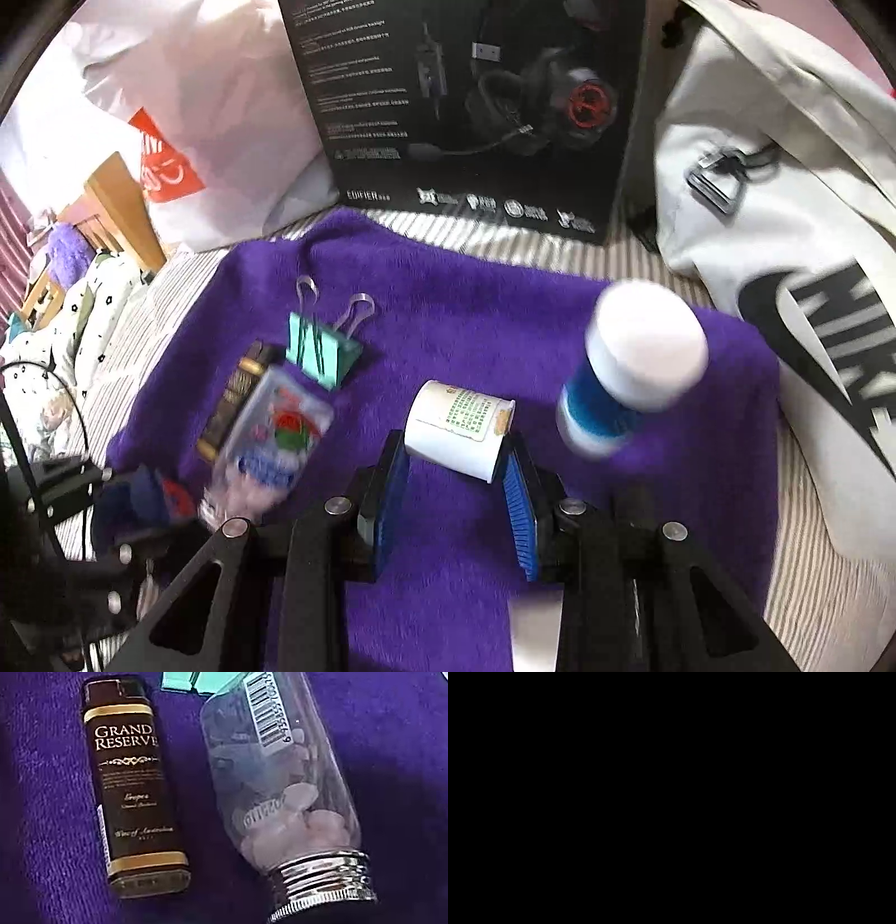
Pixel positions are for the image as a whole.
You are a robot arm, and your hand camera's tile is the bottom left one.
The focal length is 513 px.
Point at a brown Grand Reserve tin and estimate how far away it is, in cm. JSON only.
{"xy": [134, 787], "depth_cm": 14.6}
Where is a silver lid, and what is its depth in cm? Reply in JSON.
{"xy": [321, 886], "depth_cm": 11.9}
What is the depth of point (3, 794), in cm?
13.9
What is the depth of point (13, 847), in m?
0.133
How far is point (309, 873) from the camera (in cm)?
12.1
